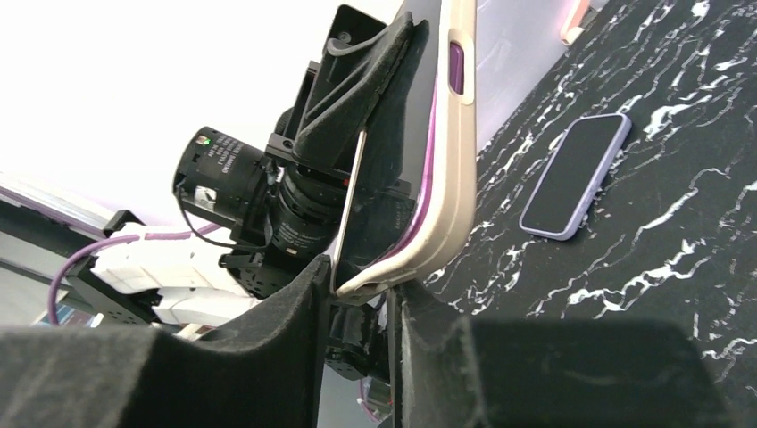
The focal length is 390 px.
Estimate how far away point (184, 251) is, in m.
0.36
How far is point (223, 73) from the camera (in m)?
0.60
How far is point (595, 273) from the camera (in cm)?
35.2
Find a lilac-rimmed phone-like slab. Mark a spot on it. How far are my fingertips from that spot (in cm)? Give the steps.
Where the fingertips would meet: pixel (358, 263), depth ≈ 14.9 cm
Lilac-rimmed phone-like slab: pixel (576, 174), depth ≈ 41.9 cm
Ahead = object depth - fingertip depth = 41.9 - 14.9 = 27.0 cm
Right of the fingertips ≈ 22.2 cm
Down from the fingertips ≈ -6.5 cm
Straight-line distance = √(ahead² + right² + down²) = √(27.0² + 22.2² + (-6.5)²) = 35.6 cm
